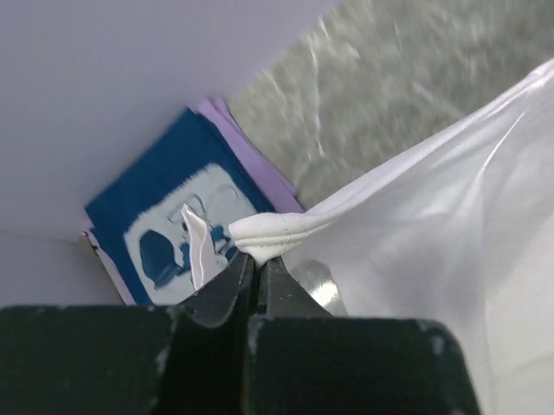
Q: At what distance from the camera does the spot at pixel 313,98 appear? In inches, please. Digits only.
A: 17.9
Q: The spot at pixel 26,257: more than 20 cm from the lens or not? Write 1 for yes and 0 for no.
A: 1
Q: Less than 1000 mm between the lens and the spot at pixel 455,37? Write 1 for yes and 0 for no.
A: 1
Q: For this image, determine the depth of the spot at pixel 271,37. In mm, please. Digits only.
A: 455
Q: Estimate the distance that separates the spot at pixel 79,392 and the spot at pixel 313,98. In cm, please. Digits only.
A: 46.2
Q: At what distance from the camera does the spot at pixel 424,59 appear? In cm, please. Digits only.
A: 42.1
